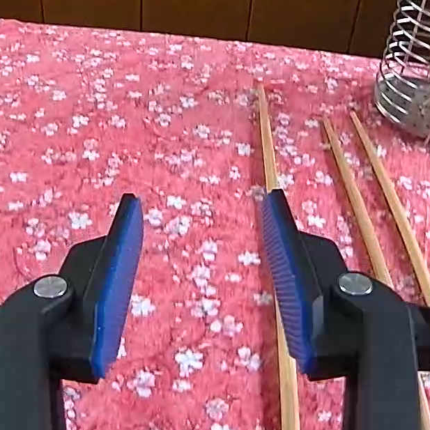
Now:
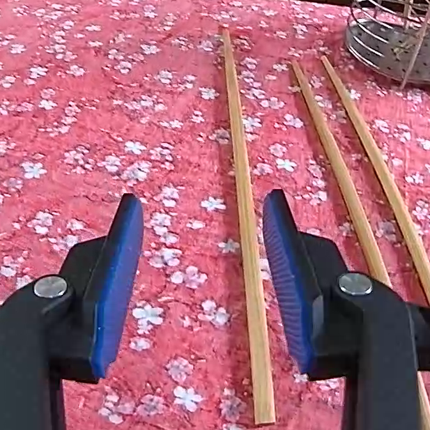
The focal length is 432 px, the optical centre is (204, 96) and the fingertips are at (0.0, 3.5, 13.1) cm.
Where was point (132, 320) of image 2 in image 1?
[174, 364]
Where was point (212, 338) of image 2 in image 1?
[247, 381]
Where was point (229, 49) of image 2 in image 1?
[264, 103]
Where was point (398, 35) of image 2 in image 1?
[423, 91]
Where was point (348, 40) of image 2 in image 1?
[375, 95]
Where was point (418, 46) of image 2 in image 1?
out of view
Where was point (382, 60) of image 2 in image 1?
[408, 116]
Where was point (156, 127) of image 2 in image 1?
[195, 182]
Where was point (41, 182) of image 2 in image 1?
[87, 233]
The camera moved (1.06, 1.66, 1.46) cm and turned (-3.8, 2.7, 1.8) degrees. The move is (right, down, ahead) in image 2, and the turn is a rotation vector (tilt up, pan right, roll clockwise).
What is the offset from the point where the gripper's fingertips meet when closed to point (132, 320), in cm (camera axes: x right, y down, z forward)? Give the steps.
Match in image 1: (174, 364)
Lens distortion: too large to triangulate
Depth: about 14.4 cm
Right of the camera: about -2.7 cm
Down from the camera: about 8.4 cm
Offset = (right, down, depth) - fingertips = (-2.7, 8.4, 14.4) - (0.0, 3.5, 13.1) = (-2.7, 4.9, 1.3) cm
If I closed now, would that point be between the fingertips? no
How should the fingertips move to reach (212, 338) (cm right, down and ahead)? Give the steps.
Match in image 1: (247, 381)
Lens distortion: too large to triangulate
Depth: about 14.1 cm
Right of the camera: about 0.3 cm
Down from the camera: about 8.9 cm
Offset = (right, down, depth) - fingertips = (0.3, 8.9, 14.1) - (0.0, 3.5, 13.1) = (0.3, 5.4, 1.0) cm
If I closed now, would that point be between the fingertips? no
